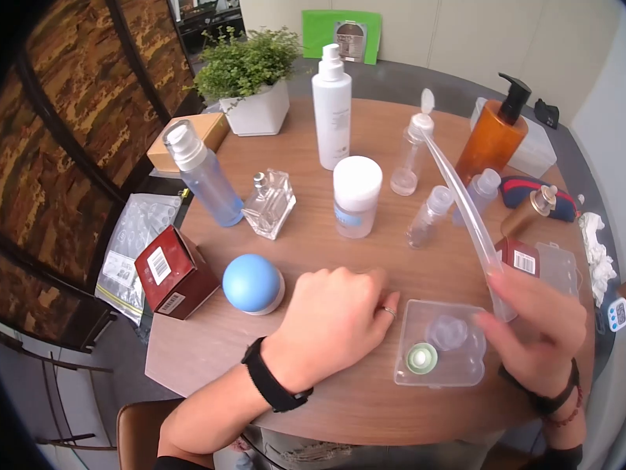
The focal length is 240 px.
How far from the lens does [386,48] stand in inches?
120.99

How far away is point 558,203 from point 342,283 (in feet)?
1.420

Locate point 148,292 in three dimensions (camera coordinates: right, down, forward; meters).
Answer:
(-0.192, 0.065, 0.224)

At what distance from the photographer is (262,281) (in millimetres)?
240

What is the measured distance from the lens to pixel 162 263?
0.766ft

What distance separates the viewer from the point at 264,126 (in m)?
0.370

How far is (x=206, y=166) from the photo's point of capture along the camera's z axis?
0.798 ft

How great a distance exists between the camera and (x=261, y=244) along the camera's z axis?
315 mm

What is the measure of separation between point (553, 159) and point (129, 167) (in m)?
1.443

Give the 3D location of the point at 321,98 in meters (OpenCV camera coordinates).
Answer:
(0.007, -0.160, 0.251)

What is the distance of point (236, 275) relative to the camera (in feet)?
0.787

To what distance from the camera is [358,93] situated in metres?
1.697

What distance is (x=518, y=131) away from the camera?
19.8 centimetres

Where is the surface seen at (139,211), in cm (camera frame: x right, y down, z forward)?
(-32.0, -4.2, 35.5)
